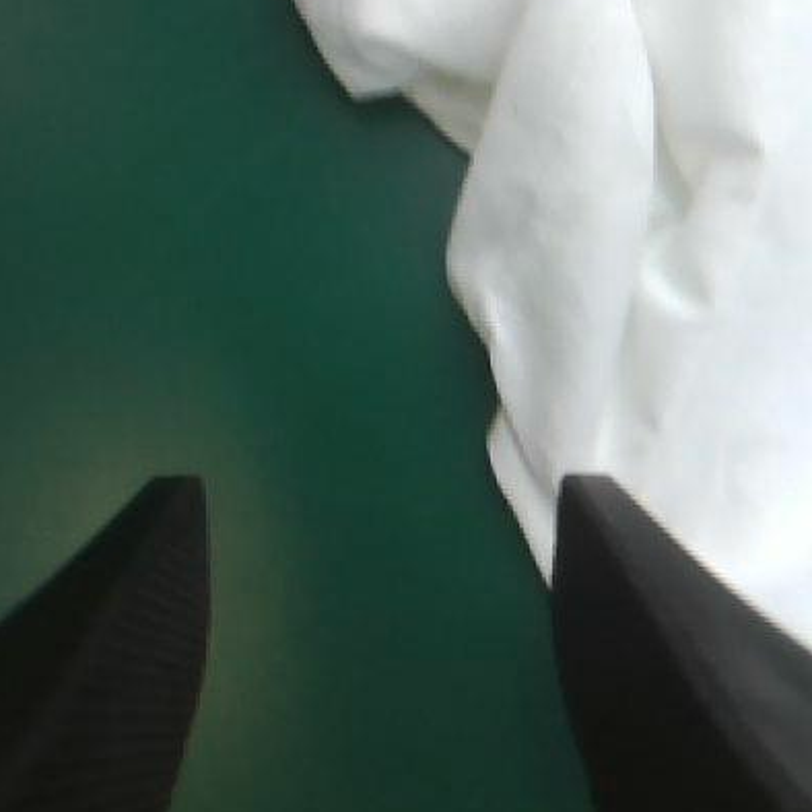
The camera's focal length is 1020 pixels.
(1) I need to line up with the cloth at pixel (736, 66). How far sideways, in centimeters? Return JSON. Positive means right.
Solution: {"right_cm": 7.1}
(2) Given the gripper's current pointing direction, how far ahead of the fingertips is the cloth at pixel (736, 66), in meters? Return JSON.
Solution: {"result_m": 0.104}
